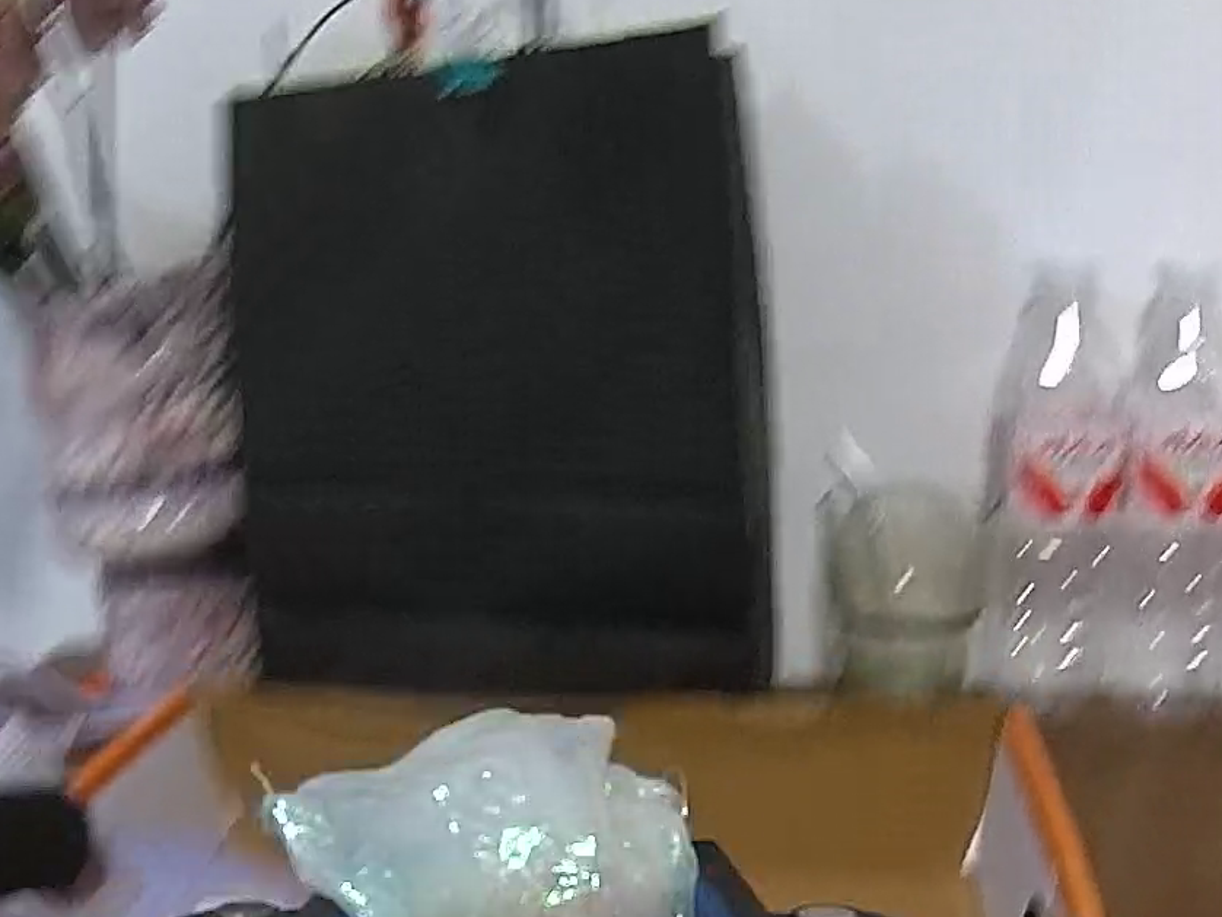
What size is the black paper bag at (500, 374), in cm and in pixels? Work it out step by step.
True span ≈ 29.1 cm
Edge pixels: (481, 68), (520, 689)
Span in pixels = sqrt((520 - 481)^2 + (689 - 68)^2) = 622 px
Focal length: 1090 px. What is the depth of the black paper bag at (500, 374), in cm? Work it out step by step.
Depth = focal length * true span / span in pixels = 1090 * 29.1 / 622 = 51.0 cm
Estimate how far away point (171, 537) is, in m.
0.559
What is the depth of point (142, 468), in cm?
54.5
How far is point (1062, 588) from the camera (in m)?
0.487
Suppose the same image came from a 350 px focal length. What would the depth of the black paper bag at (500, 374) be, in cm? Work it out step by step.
Depth = focal length * true span / span in pixels = 350 * 29.1 / 622 = 16.4 cm
